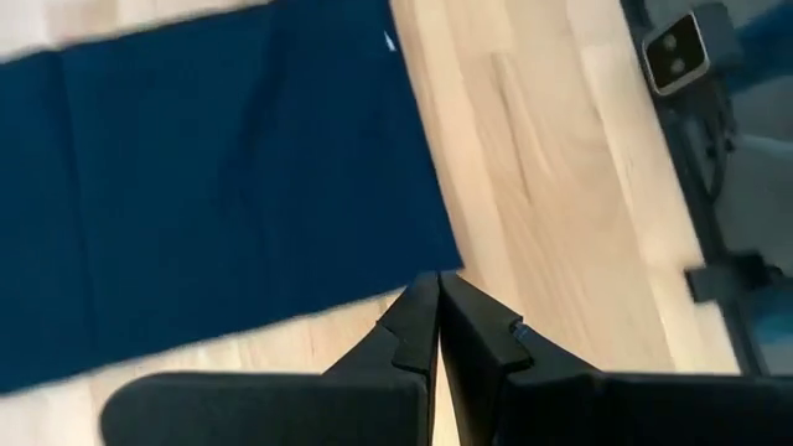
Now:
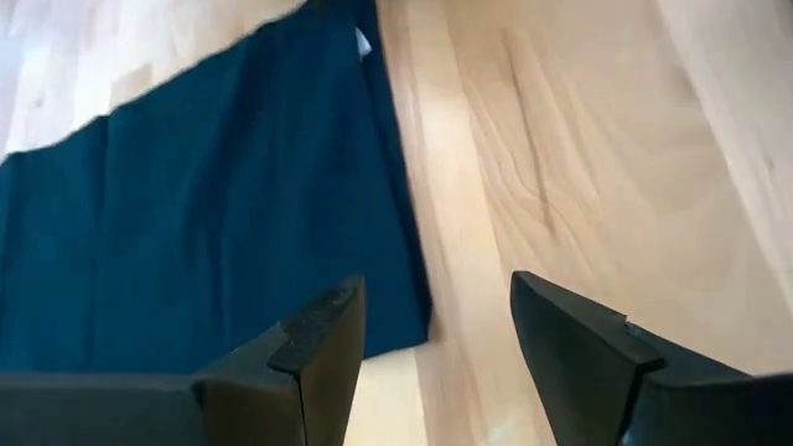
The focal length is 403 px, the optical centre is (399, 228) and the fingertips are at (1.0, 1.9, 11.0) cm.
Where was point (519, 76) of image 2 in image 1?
[505, 91]
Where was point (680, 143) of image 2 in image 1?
[593, 150]
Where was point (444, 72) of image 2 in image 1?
[452, 78]
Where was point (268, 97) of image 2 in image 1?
[296, 69]
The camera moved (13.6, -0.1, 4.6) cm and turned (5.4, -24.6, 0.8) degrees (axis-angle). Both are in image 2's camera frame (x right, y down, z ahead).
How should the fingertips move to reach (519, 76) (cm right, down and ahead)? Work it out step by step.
In image 1: (505, 91)
Lens distortion: small
Without the rotation = (505, 91) rotated by (-5.4, 24.6, -0.8) degrees = (719, 102)
Shift in x = 719 − 519 = 200 px
Pixels from centre = 719 − 399 = 320 px
Depth = (focal length × move right − pixels from centre × move ahead) / shift = (403 × 13.6 − 320 × 4.6) / 200 = (5480.8 − 1472) / 200 = 4008.8 / 200 = 20.0 cm
Right of the camera = (x − centre x) × depth / focal length = (519 − 399) × 20.0 / 403 = 6.0 cm
Down from the camera = (y − centre y) × depth / focal length = (76 − 228) × 20.0 / 403 = -7.5 cm
From the fingertips = (right, down, depth) − fingertips = (6.0, -7.5, 20.0) − (1.0, 1.9, 11.0) = (5.0, -9.4, 9.0) cm
Between the fingers? no
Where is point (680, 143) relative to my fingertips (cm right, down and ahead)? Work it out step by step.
In image 1: (593, 150)
Lens distortion: small
Without the rotation = (593, 150) rotated by (-5.4, 24.6, -0.8) degrees = (875, 161)
Shift in x = 875 − 680 = 195 px
Pixels from centre = 875 − 399 = 476 px
Depth = (focal length × move right − pixels from centre × move ahead) / shift = (403 × 13.6 − 476 × 4.6) / 195 = (5480.8 − 2189.6) / 195 = 3291.2 / 195 = 16.9 cm
Right of the camera ≈ 12.0 cm
Down from the camera ≈ -3.6 cm
From the fingertips = (right, down, depth) − fingertips = (12.0, -3.6, 16.9) − (1.0, 1.9, 11.0) = (11.0, -5.5, 5.9) cm
Between the fingers? no
